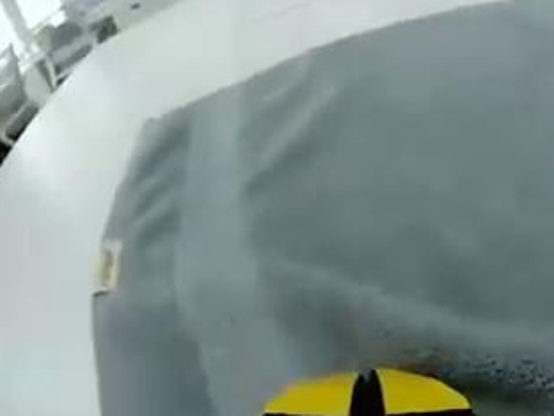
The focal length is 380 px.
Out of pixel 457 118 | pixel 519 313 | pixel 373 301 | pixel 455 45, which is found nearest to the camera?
pixel 519 313

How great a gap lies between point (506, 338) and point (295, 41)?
1.103 feet

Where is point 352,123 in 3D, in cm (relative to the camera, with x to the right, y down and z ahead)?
(4.4, -5.1, 21.9)

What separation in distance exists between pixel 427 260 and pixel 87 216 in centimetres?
24.2

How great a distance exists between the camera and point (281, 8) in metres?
0.486

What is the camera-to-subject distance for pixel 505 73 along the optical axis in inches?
8.09

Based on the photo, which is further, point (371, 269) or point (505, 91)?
point (505, 91)

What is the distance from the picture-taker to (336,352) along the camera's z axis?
0.126 m

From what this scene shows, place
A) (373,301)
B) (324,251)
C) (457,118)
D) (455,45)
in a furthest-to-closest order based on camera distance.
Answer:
(455,45) > (457,118) > (324,251) > (373,301)

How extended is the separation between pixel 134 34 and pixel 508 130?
2.975 ft

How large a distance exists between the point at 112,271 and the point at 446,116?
0.699 feet

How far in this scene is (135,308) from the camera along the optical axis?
180 millimetres

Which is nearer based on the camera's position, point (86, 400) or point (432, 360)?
point (432, 360)

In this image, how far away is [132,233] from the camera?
0.225 meters

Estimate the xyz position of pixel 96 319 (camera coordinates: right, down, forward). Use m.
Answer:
(-0.103, 0.059, 0.186)

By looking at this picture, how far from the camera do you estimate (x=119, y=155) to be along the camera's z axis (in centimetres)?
31.6

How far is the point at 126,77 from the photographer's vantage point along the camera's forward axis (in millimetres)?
518

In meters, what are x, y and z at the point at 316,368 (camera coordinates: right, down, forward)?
(0.012, 0.057, 0.125)

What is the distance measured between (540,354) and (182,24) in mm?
754

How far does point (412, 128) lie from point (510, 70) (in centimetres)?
9.4

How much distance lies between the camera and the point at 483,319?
0.112 meters

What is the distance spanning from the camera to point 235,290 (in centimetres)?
16.3

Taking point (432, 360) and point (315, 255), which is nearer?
point (432, 360)
